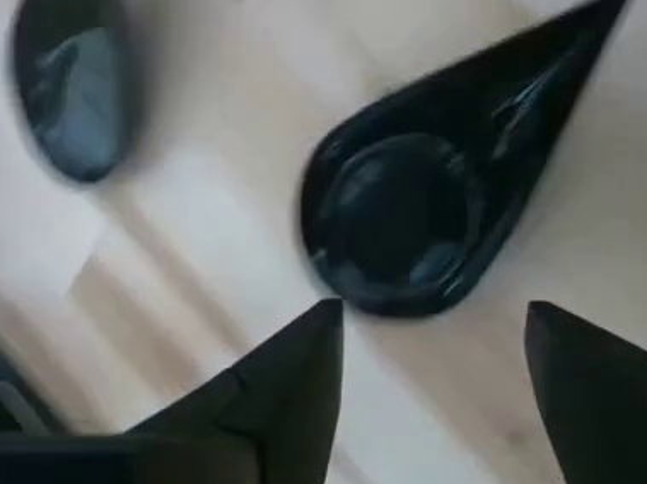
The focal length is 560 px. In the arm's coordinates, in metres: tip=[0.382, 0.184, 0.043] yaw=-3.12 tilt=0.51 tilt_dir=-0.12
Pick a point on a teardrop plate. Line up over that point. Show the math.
Teardrop plate: at (424, 198)
Spot straight below the gripper: (477, 283)
Error right in the image ≈ -0.014 m
Error up in the image ≈ 0.019 m
Image right, in the arm's axes = (cos(yaw), sin(yaw)) = (cos(-3.12), sin(-3.12)) = (-1.000, -0.022)
Image up, in the arm's axes = (-sin(yaw), cos(yaw)) = (0.022, -1.000)
Move = error right * image right + error up * image up = -0.014 * (-1.000, -0.022) + 0.019 * (0.022, -1.000) = (0.014, -0.019) m
Goal = tip + move = (0.382, 0.184) + (0.014, -0.019) = (0.396, 0.165) m
Length of the move = sqrt(0.014^2 + (-0.019)^2) = 0.024 m
Lined up to begin with (within 0.02 m)? 0.024 >= 0.02, so no
